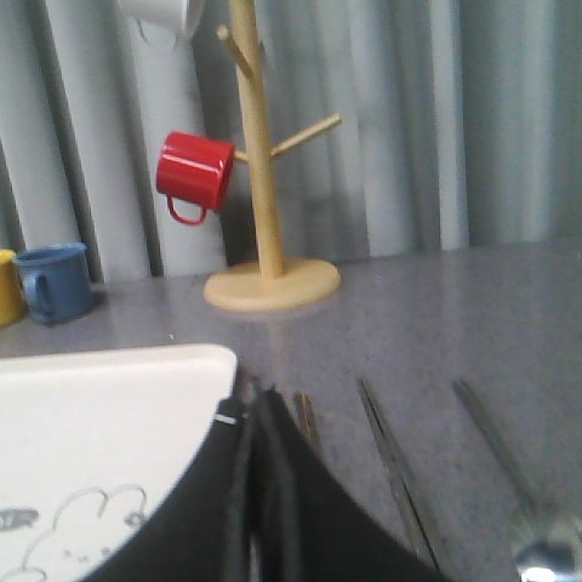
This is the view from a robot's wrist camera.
> Would the red mug turn out narrow enough for fingers spreading to 110 millimetres? Reply YES or NO.
YES
> Camera stays still; the red mug moves. Right or left to be horizontally centred?
right
> Imagine sliding the white plate at <7, 469> to where the spoon handle at <479, 415> is: how far left/right, up/down and forward/back does it go, by the camera's axes? I need it in mm. A rough figure will do.
right: 286 / up: 34 / back: 3
> Moving the white plate at <7, 469> so it sits at the red mug: farther from the camera, or closer to the camera?
farther
> When the red mug is moved to the white plate at <7, 469>, is the motion up or down in the image?
down
